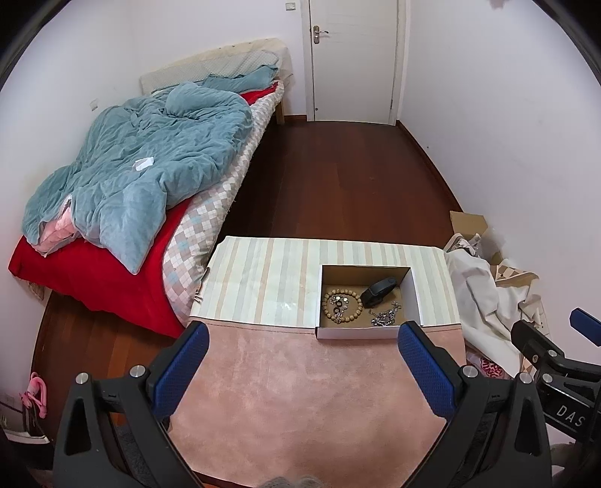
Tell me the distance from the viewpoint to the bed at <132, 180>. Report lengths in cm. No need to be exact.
around 51 centimetres
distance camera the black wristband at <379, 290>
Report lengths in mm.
around 403 millimetres
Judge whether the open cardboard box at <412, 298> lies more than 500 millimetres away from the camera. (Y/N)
N
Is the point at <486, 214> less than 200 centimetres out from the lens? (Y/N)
Y
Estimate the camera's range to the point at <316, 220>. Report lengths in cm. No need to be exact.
around 121 centimetres
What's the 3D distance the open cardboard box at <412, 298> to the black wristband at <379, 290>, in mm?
around 66 millimetres
